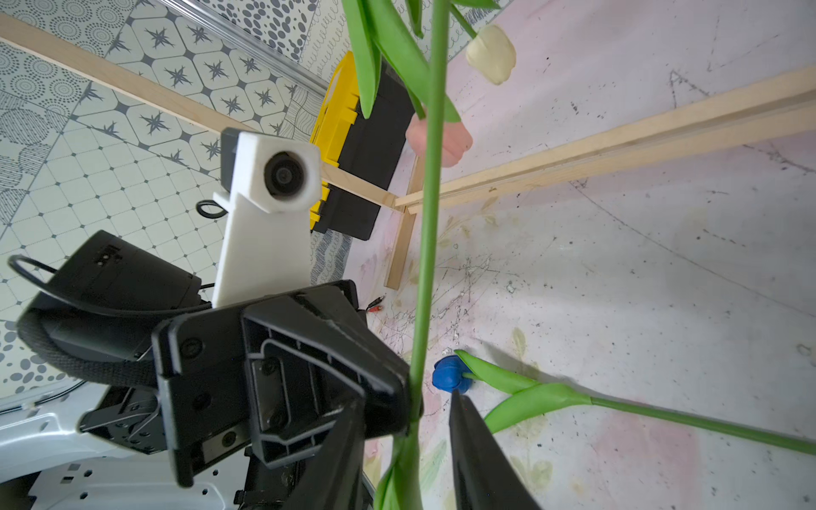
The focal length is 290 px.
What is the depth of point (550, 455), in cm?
22.1
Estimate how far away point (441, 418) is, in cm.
32.4
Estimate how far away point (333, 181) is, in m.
0.444
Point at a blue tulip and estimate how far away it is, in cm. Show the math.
Location: (451, 375)
Endpoints: (433, 372), (465, 374)
Size in the image = sqrt((465 - 433)^2 + (374 - 372)^2) = 32 px
Physical size ≈ 3.4 cm
Distance = focal length * physical size / size in the image = 290 * 3.4 / 32 = 30.8 cm
